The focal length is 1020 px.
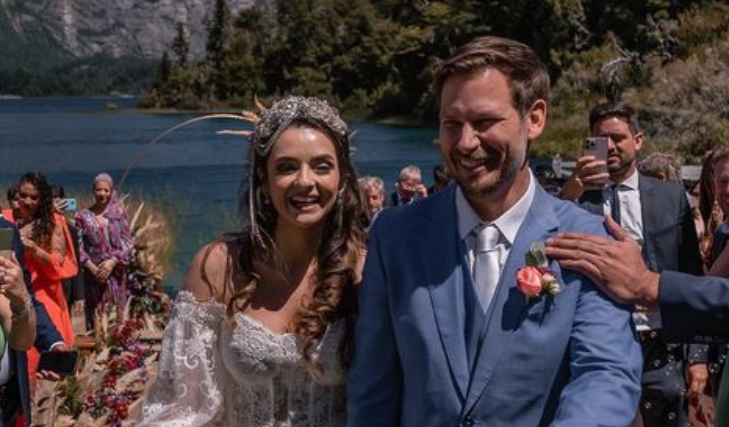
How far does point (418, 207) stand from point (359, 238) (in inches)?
13.6

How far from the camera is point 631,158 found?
5150 mm

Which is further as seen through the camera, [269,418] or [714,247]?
[714,247]

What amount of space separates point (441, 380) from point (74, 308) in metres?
10.9

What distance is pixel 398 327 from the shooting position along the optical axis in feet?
8.16

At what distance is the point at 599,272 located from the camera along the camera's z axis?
236 cm

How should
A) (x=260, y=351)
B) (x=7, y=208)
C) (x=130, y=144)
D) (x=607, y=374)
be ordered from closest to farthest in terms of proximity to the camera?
(x=607, y=374) → (x=260, y=351) → (x=7, y=208) → (x=130, y=144)

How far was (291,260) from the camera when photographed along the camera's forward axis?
2954mm

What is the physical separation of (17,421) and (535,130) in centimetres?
349

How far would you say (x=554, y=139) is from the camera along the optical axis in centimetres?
3975

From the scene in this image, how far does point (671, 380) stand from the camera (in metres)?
4.94

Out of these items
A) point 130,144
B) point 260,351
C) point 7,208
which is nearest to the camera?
point 260,351

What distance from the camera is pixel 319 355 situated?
2.76 meters

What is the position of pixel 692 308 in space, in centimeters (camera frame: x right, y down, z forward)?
(81, 23, 248)

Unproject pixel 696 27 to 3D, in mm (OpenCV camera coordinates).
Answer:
(15390, -8613, 46607)

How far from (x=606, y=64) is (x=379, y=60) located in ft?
119

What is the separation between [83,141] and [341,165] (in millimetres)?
70022

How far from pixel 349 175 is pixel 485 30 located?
213 feet

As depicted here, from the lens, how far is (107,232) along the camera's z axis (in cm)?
1109

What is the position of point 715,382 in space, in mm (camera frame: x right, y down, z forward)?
(1776, 854, 5110)

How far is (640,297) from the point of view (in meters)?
2.41

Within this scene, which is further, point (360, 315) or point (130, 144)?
point (130, 144)

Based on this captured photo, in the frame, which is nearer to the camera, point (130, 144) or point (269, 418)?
point (269, 418)
